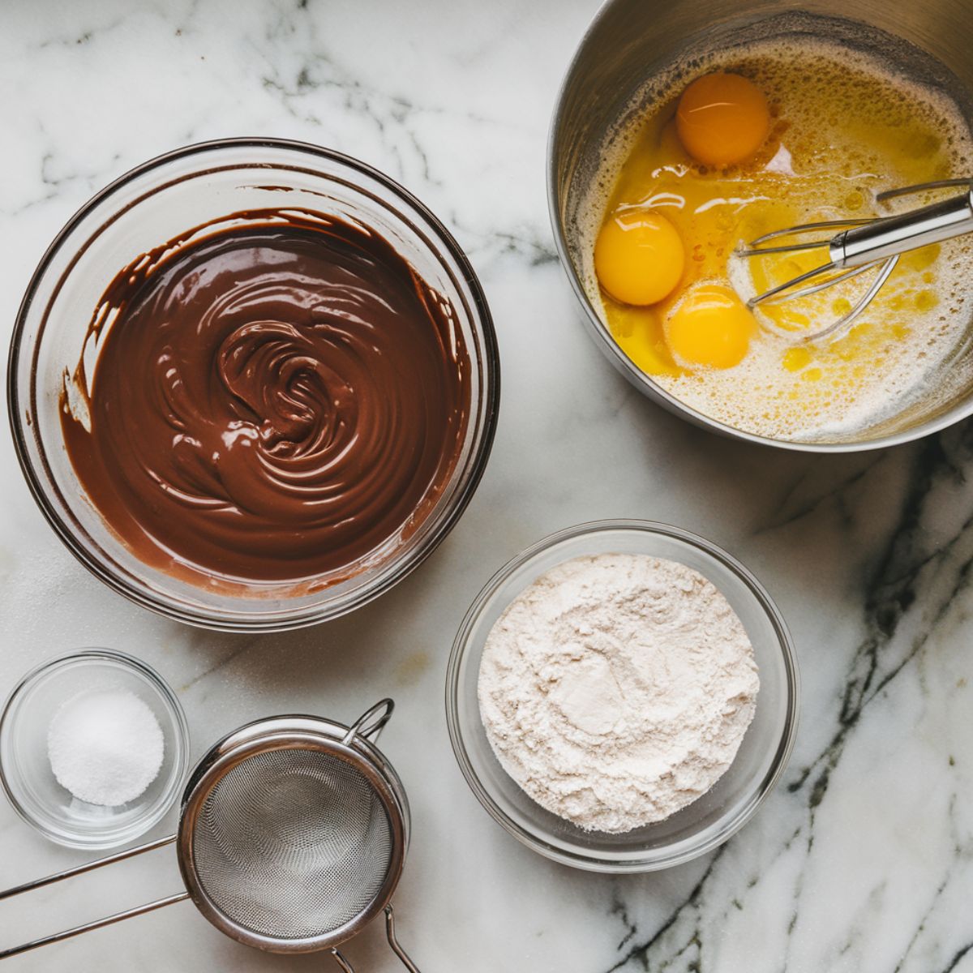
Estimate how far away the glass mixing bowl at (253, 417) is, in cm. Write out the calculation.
Opposite edges: (6, 386), (501, 386)
Actual span ≈ 21.7 cm
Span in pixels = 501 - 6 = 495 px
Focal length ≈ 1670 px
Distance = focal length * actual span / span in pixels = 1670 * 21.7 / 495 = 73.2 cm
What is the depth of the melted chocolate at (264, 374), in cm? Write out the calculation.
Opposite edges: (61, 397), (467, 397)
Actual span ≈ 17.7 cm
Span in pixels = 467 - 61 = 406 px
Distance = focal length * actual span / span in pixels = 1670 * 17.7 / 406 = 72.8 cm
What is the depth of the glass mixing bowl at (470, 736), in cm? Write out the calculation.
Opposite edges: (620, 520), (620, 874)
Actual span ≈ 16.0 cm
Span in pixels = 874 - 520 = 354 px
Distance = focal length * actual span / span in pixels = 1670 * 16.0 / 354 = 75.5 cm
